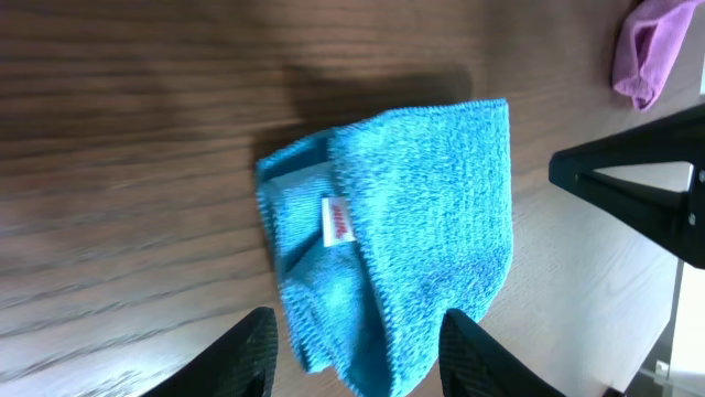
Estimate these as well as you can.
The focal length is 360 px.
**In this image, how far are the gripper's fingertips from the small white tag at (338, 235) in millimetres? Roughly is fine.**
~64mm

